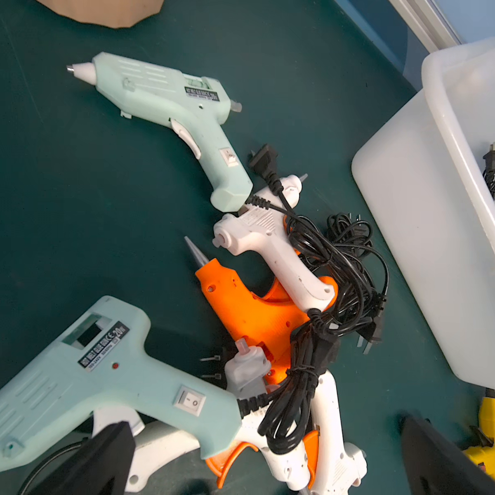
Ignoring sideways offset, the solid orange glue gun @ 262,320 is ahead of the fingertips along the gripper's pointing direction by 10.6 centimetres.
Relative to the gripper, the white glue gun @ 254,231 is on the left.
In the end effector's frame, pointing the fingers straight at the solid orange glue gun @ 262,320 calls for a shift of 0.5 centimetres left and 3.9 centimetres down.
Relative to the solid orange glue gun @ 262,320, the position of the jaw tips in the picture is lower.
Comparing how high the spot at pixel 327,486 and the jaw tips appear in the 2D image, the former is lower.
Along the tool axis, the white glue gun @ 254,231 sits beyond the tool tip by 14.0 centimetres.
